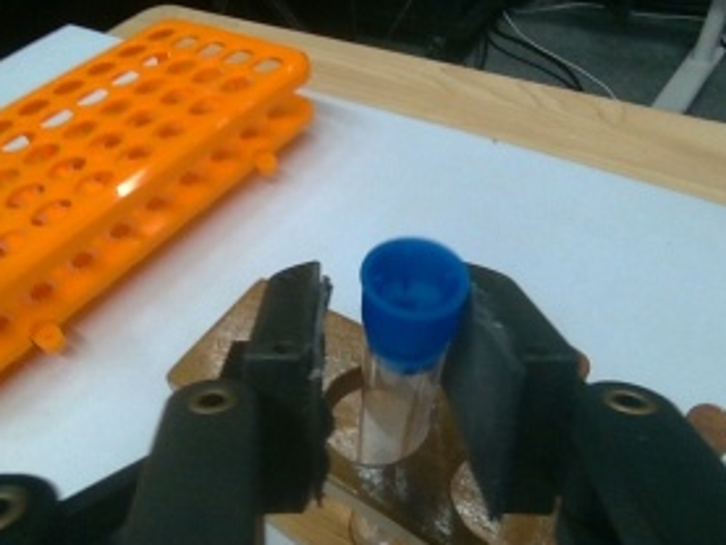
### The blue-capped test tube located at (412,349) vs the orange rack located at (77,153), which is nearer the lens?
blue-capped test tube

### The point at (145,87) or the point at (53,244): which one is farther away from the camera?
point at (145,87)

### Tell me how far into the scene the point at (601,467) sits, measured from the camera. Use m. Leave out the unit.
0.063

